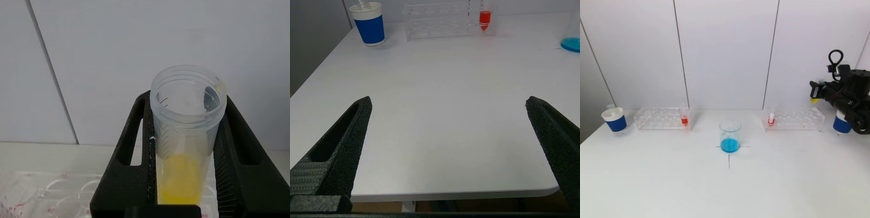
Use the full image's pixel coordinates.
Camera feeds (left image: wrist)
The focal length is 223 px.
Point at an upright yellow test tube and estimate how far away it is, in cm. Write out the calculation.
Pixel: (184, 141)
Edge pixels: (155, 134), (216, 135)
Size in the image = sqrt((216 - 155)^2 + (135 - 134)^2) = 61 px
Actual size ≈ 2.8 cm
Depth = focal length * actual size / size in the image = 223 * 2.8 / 61 = 10.2 cm
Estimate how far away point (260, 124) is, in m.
0.32
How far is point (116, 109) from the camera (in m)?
0.31
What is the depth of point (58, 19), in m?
0.23
